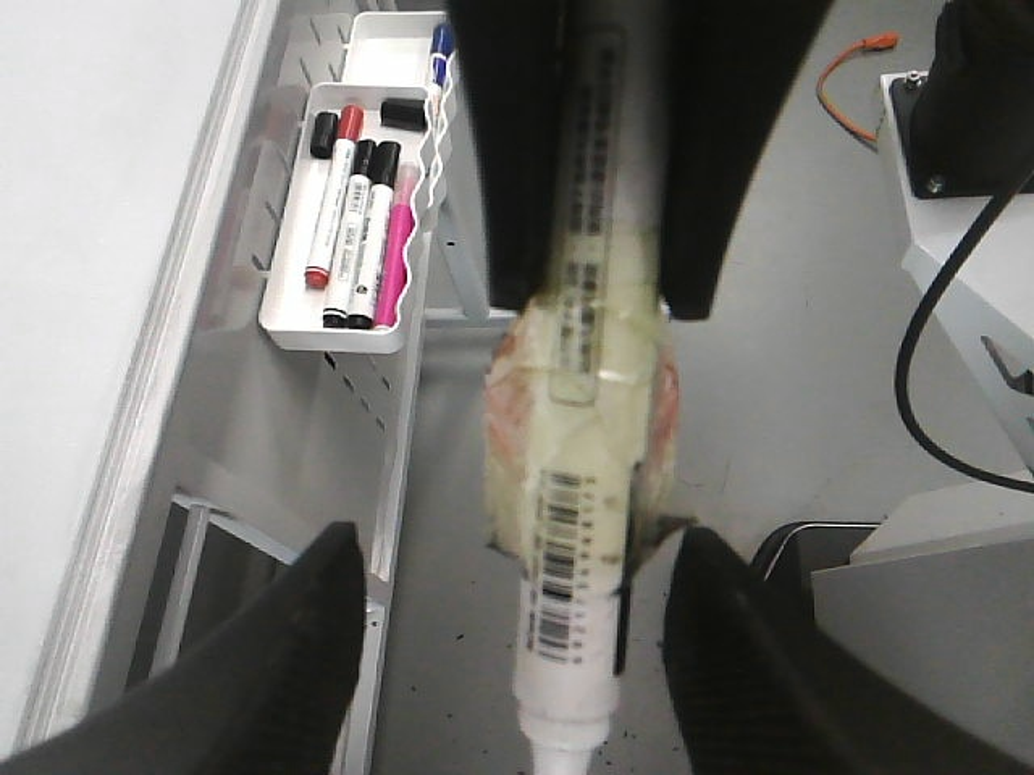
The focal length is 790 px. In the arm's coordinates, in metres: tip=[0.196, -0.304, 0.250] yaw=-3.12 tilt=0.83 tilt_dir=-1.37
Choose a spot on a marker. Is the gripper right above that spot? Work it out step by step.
Marker: at (567, 614)
Spot straight below the gripper: (515, 581)
Gap right in the picture ~ 0.009 m
Gap up in the picture ~ -0.007 m
Picture right, in the arm's axes = (cos(yaw), sin(yaw)) = (cos(-3.12), sin(-3.12)) = (-1.000, -0.022)
Picture up, in the arm's axes = (-sin(yaw), cos(yaw)) = (0.022, -1.000)
Move = gap right * picture right + gap up * picture up = 0.009 * (-1.000, -0.022) + (-0.007) * (0.022, -1.000) = (-0.009, 0.007) m
New position = tip + move = (0.196, -0.304) + (-0.009, 0.007) = (0.187, -0.297) m
Length of the move = sqrt((-0.009)**2 + 0.007**2) = 0.011 m
Lined up (within 0.02 m)? 0.011 < 0.02, so yes
